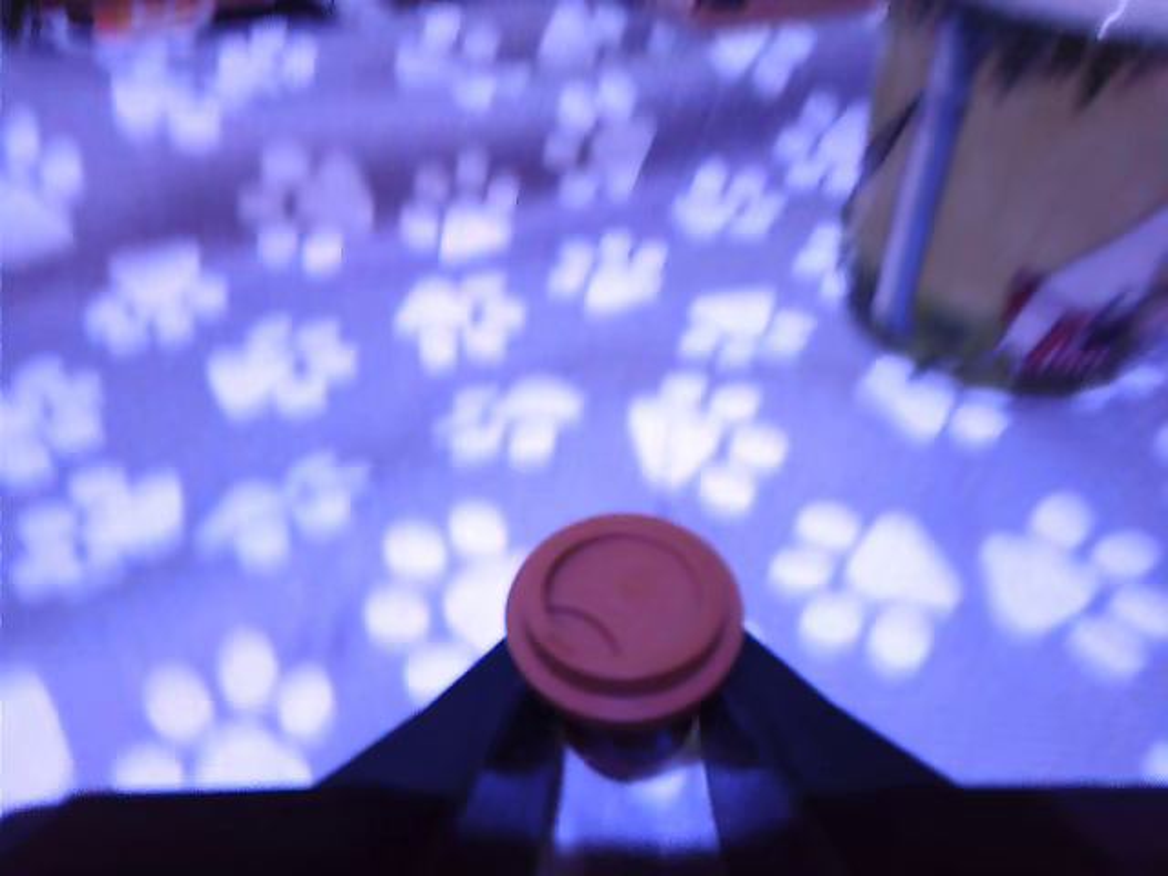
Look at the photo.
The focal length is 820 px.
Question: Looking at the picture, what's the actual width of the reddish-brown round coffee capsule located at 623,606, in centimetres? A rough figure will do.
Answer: Around 3 cm across.

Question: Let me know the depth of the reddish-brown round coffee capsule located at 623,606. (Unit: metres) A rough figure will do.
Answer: 0.10 m.

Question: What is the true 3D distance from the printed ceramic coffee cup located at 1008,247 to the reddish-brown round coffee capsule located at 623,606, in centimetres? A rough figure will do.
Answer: About 11 cm apart.

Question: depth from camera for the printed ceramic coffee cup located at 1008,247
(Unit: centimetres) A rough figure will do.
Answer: Maybe 16 cm.

